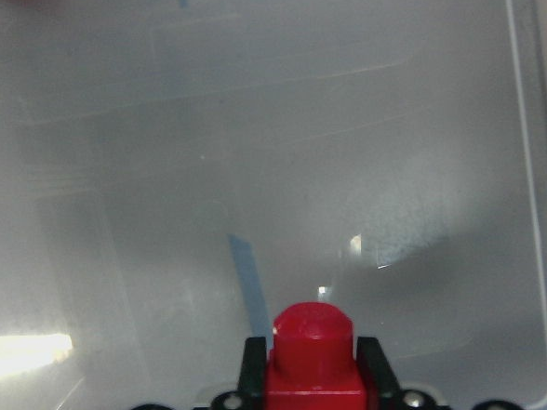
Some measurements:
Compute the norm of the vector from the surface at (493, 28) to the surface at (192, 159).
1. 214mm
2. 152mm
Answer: 2.
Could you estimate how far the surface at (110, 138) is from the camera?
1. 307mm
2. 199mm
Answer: 2.
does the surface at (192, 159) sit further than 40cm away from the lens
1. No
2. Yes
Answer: 1.
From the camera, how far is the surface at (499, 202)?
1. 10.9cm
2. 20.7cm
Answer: 2.
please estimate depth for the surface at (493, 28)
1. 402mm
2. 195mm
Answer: 2.
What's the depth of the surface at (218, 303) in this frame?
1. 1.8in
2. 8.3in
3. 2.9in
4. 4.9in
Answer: 2.
